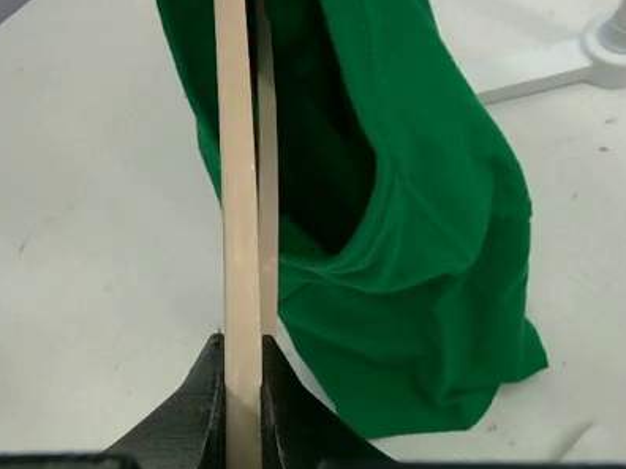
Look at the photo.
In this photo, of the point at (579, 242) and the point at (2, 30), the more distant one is the point at (2, 30).
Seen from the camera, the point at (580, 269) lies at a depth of 458 millimeters.
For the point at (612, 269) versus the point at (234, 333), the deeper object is the point at (612, 269).
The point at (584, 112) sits 518 millimeters from the camera.
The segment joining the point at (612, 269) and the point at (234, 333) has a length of 410 millimeters.
